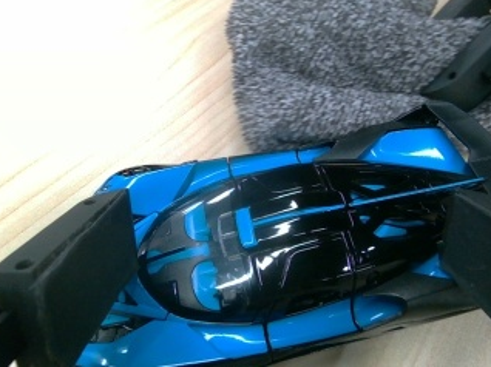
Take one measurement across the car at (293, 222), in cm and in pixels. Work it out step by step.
Actual size ≈ 6.3 cm
Edge pixels: (278, 151), (321, 347)
Size in pixels = √((321 − 278)² + (347 − 151)²) = 201 px
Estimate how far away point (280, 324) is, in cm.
8.9
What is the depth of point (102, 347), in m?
0.078
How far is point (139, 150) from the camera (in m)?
0.145
